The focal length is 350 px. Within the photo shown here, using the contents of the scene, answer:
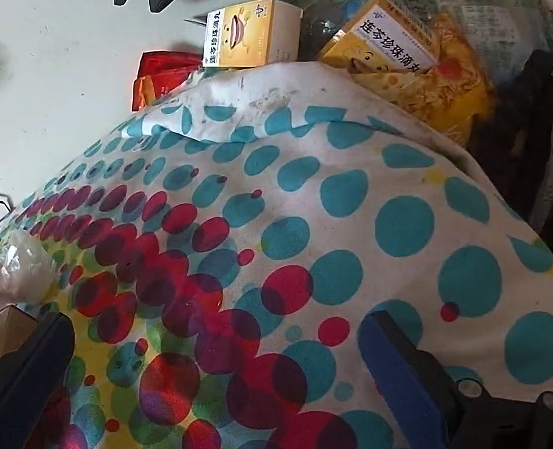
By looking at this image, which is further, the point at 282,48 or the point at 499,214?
the point at 282,48

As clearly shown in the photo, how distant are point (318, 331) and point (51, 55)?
357 millimetres

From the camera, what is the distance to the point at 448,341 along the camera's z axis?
10.1cm

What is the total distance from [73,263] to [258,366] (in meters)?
0.163

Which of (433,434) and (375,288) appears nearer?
(433,434)

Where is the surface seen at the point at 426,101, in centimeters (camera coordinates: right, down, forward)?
(8.6, -6.6, 17.3)

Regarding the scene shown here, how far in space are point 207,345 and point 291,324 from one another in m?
0.038

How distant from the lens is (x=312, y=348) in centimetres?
12.4

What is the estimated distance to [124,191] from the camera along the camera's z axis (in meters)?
0.251

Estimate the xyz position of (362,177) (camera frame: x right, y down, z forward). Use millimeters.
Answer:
(38, -20, 150)

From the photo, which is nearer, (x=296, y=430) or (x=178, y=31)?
(x=296, y=430)

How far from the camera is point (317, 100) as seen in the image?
0.592 feet

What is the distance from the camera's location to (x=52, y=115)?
12.23 inches

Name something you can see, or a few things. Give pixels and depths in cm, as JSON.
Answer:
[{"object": "blanket", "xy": [329, 228], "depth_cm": 15.1}]

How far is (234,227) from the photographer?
180 mm

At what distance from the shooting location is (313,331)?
129 millimetres

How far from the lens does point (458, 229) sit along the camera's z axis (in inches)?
4.52

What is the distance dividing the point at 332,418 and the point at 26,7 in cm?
40.6
